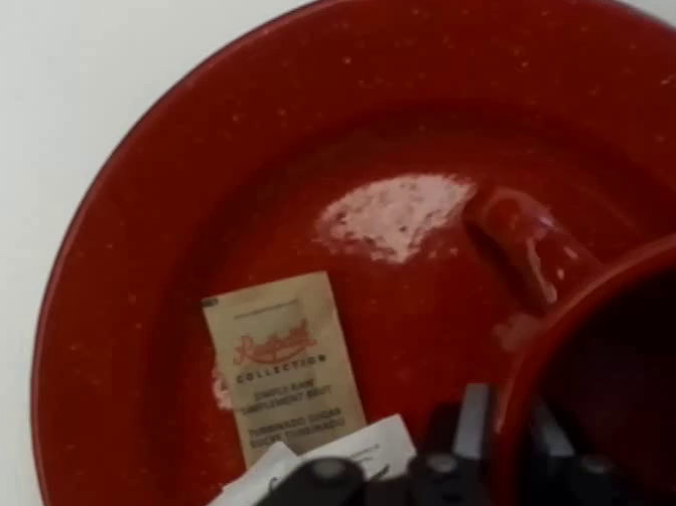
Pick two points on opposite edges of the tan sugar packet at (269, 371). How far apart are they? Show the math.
Physical size ≈ 4.7 cm
Endpoints: (215, 386), (347, 351)
Size in the image = √((347 − 215)² + (386 − 351)²) = 137 px
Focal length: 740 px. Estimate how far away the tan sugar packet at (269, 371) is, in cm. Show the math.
Distance from the camera = focal length × physical size / size in the image = 740 × 4.7 / 137 = 25.4 cm
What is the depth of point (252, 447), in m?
0.249
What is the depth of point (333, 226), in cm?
24.4
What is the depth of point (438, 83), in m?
0.226
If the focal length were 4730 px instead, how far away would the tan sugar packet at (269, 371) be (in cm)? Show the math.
Distance from the camera = focal length × physical size / size in the image = 4730 × 4.7 / 137 = 162.3 cm
